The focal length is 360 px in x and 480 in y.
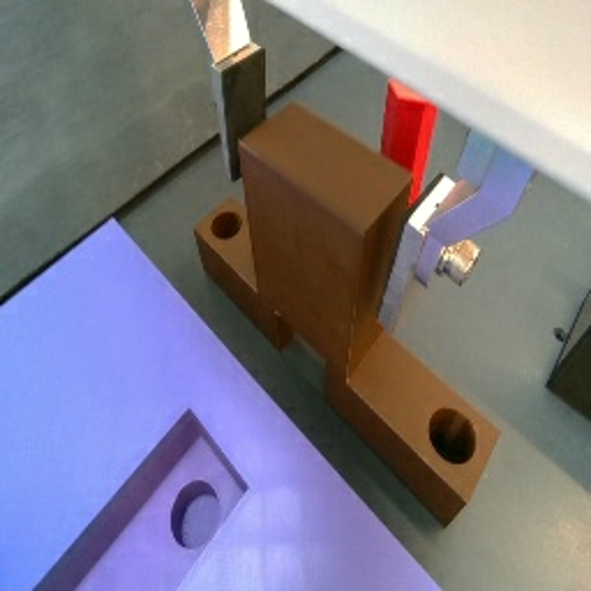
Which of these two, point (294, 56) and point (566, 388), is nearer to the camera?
point (566, 388)

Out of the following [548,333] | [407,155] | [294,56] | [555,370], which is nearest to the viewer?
[407,155]

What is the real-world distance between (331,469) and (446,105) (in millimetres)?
93

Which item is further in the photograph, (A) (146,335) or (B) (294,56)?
(B) (294,56)

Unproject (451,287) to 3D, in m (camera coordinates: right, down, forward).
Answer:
(0.103, -0.005, 0.228)

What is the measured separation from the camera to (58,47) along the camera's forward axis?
0.250 metres

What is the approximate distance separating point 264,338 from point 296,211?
0.315 ft

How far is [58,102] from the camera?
25.0 centimetres

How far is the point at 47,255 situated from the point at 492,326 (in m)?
0.291

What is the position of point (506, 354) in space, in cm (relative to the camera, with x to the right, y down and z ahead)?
(12.4, 2.4, 20.3)

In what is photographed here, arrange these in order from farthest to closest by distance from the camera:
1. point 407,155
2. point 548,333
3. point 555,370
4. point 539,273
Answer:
point 539,273
point 548,333
point 555,370
point 407,155

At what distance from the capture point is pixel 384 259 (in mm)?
138

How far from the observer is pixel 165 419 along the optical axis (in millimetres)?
137

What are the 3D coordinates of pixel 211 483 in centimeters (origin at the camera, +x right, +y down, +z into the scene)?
(-3.1, 5.6, 14.5)

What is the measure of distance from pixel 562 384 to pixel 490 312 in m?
0.046

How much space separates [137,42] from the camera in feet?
0.906

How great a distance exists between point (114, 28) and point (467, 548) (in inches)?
13.13

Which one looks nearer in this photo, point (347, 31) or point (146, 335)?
point (347, 31)

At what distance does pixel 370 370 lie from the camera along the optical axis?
170mm

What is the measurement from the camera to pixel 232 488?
14.4cm

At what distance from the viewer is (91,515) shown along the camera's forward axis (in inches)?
4.79

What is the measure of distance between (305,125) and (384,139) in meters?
0.048

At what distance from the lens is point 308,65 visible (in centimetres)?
36.2
